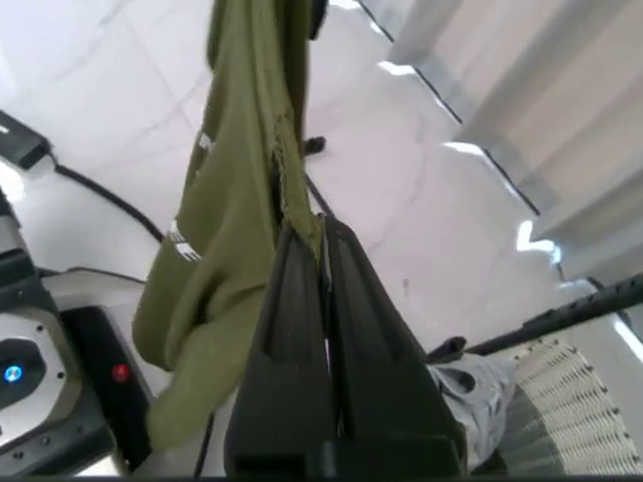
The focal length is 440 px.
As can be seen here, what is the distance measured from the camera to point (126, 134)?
1.225 meters

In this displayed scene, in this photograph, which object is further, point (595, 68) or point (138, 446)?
point (595, 68)

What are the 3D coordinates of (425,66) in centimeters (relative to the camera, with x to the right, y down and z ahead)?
(39.0, -66.5, 169.2)

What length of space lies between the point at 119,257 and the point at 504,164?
128.6 centimetres

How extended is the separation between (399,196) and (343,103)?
0.400 metres

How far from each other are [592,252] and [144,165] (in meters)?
1.326

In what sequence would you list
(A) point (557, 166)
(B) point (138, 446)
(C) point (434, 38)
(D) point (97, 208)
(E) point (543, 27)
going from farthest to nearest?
(C) point (434, 38) → (A) point (557, 166) → (E) point (543, 27) → (D) point (97, 208) → (B) point (138, 446)

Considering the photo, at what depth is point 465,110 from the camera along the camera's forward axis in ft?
5.287

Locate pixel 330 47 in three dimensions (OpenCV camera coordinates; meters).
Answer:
(0.030, -0.736, 1.660)

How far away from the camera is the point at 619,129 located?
4.063ft

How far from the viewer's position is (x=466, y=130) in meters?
1.532

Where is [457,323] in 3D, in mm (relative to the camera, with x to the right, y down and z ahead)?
(379, 232, 1264)

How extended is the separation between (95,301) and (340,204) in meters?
0.777

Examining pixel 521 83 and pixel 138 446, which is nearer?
pixel 138 446

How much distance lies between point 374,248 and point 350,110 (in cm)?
53.8

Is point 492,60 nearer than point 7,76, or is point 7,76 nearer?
point 7,76

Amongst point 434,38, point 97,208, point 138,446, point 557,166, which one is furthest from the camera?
point 434,38

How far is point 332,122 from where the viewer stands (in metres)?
1.483

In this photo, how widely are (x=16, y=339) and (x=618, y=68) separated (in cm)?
143.4

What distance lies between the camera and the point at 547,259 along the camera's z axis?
1477 millimetres

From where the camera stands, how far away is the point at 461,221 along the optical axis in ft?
4.735

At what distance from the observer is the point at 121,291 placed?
0.780m

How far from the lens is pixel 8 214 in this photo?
1.654 feet
